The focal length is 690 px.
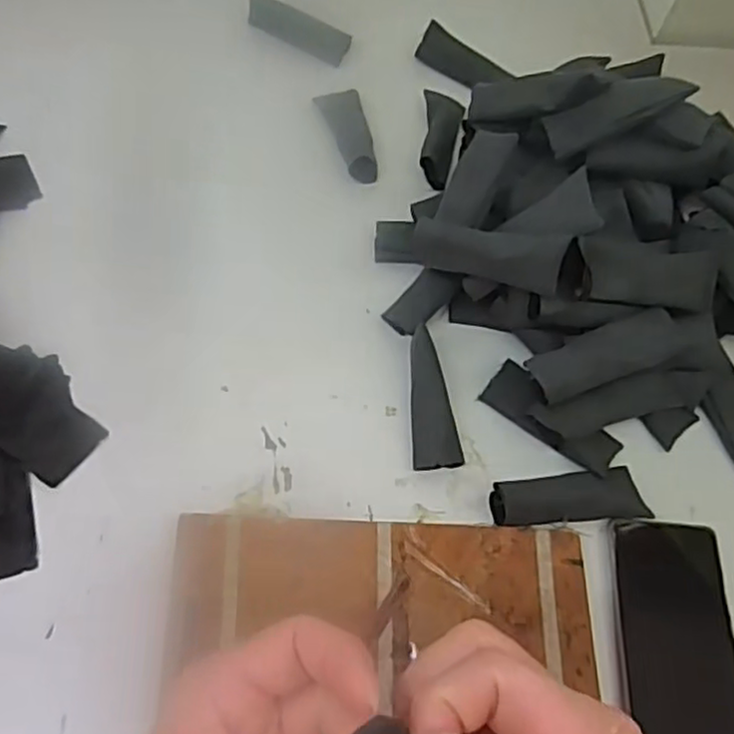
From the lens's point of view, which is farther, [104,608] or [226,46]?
[226,46]

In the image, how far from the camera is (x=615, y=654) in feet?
1.49

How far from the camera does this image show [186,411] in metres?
0.51

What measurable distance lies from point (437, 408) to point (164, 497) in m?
0.20

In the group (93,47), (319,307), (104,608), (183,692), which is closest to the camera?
(183,692)

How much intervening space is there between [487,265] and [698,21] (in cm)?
44.0

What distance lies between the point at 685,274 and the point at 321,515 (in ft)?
1.00

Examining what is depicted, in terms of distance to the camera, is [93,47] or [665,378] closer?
[665,378]

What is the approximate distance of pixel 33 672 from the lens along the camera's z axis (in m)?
0.41

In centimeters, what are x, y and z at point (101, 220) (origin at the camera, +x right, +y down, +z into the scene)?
(-23.0, -12.6, 58.6)

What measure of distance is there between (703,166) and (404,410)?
0.977 feet

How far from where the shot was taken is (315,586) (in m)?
0.45

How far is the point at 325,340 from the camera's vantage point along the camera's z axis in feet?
1.80

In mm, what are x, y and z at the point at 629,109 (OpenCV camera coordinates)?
(193, -190, 528)

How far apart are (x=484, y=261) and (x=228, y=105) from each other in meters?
0.33

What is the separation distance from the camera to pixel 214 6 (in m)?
0.72

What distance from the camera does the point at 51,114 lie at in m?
0.64

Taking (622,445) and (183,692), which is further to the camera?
(622,445)

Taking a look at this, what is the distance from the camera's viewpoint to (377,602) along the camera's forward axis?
447mm

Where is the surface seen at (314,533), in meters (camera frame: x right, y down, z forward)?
(-0.036, 0.113, 0.464)

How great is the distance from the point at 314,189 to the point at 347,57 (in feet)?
0.53

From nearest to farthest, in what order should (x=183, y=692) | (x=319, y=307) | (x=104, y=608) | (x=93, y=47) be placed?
(x=183, y=692)
(x=104, y=608)
(x=319, y=307)
(x=93, y=47)

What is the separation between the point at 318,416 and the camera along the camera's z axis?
51.5 cm
